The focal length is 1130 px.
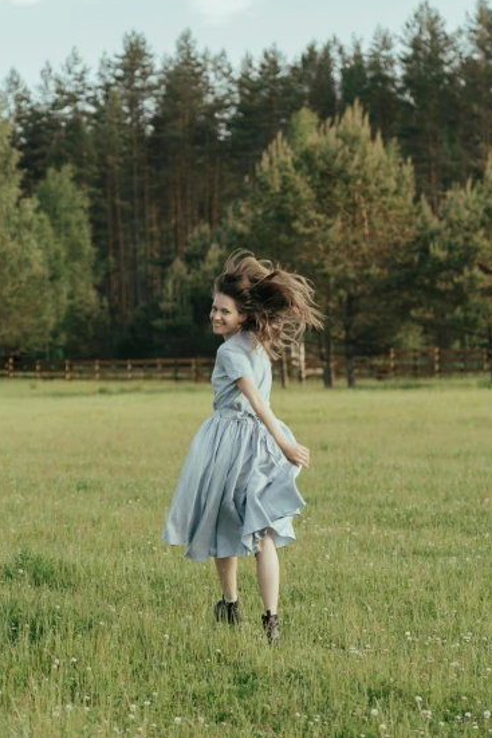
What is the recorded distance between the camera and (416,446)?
22.6 metres

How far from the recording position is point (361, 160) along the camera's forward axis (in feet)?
190

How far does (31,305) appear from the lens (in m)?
78.6

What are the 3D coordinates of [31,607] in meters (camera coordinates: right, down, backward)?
(-1.52, 1.69, -8.00)

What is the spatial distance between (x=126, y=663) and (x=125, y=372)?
6899cm

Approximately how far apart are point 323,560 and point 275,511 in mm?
2838

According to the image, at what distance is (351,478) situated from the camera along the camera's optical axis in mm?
16950

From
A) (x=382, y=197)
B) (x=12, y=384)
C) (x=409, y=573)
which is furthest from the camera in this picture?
(x=12, y=384)

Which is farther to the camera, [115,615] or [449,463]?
[449,463]

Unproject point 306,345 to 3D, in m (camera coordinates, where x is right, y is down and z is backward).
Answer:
(3.38, -1.32, -63.20)

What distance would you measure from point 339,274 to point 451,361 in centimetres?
1496

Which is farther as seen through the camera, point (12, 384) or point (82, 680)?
point (12, 384)

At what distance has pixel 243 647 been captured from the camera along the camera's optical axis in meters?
6.99

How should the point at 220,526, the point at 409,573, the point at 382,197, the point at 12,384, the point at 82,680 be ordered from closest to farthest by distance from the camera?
1. the point at 82,680
2. the point at 220,526
3. the point at 409,573
4. the point at 382,197
5. the point at 12,384

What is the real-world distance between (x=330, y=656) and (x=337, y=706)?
0.89m

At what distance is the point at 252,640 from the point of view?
23.5 ft

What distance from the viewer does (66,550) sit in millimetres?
10601

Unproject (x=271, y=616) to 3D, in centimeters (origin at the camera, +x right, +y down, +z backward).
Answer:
(17, 162, -742)

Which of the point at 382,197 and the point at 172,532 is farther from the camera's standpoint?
the point at 382,197

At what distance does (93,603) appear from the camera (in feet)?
27.5

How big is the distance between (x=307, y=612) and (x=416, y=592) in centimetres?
112

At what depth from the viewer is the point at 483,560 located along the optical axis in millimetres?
10267

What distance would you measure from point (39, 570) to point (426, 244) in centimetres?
5106
